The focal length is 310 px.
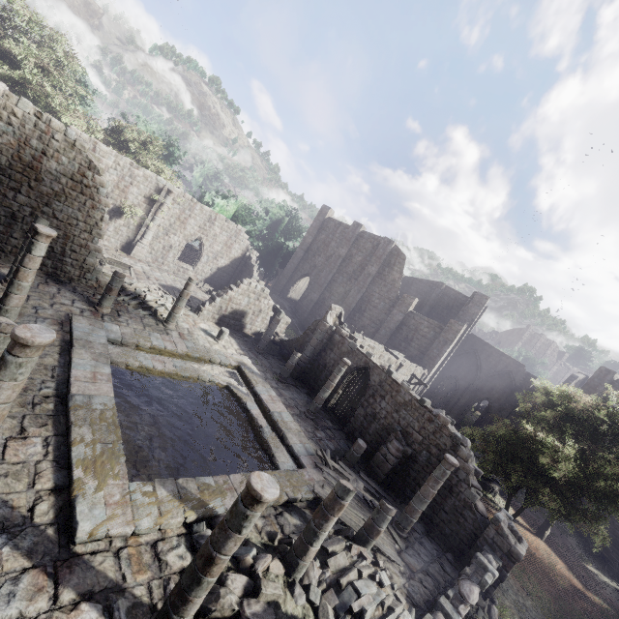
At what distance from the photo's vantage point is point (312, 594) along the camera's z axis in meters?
8.01

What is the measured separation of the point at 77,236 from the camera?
1602cm

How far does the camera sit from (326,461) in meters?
13.8

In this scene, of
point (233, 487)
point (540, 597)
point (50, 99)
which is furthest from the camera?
point (50, 99)

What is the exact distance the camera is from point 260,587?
280 inches

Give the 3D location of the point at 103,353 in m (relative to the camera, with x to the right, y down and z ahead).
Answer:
(-8.14, 1.73, 12.20)

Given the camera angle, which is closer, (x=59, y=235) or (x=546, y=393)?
(x=59, y=235)

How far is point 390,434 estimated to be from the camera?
1681cm

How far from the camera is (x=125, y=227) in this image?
2544cm

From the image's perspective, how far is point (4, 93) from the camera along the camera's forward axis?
1261 cm

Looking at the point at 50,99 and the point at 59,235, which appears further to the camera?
the point at 50,99

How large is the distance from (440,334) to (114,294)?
25.7m

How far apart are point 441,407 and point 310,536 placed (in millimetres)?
33502

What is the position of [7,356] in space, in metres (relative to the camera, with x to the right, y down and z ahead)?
(-5.21, 0.81, 5.33)

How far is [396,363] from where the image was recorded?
24.9m

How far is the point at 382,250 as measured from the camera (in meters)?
32.7

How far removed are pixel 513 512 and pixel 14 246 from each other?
116 ft

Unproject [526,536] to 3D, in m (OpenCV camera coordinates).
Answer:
(14.51, 15.16, 20.69)

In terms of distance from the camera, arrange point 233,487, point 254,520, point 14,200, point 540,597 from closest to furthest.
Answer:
point 254,520
point 233,487
point 14,200
point 540,597

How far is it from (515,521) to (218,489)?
2303 centimetres

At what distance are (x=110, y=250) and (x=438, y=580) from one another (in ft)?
93.7

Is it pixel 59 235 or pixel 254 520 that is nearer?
pixel 254 520

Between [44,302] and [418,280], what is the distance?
37.1m
